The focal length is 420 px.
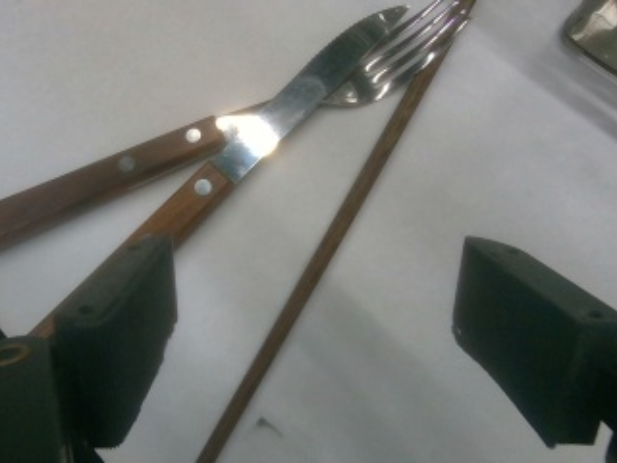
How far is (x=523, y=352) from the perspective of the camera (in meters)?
0.080

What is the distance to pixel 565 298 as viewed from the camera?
0.075 metres

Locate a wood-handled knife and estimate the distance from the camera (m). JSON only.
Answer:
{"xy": [294, 95], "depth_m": 0.168}

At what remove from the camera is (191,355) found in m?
0.143

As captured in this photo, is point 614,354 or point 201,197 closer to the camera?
point 614,354

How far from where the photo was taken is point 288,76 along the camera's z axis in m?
0.177

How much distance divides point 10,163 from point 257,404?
0.134 m

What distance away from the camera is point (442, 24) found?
189mm

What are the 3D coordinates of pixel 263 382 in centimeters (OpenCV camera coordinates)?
(-1.6, 5.2, 14.3)

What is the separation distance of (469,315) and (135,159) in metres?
0.122

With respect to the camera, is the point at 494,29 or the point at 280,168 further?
the point at 494,29

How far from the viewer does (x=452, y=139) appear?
6.82 inches

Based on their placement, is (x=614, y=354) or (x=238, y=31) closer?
(x=614, y=354)

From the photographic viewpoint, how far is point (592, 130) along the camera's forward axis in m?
0.178

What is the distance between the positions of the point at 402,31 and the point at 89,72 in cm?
13.6

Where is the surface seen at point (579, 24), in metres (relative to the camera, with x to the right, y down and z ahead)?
(0.113, -0.087, 0.184)

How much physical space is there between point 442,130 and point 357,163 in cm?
3.8

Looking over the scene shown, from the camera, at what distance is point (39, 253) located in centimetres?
14.8
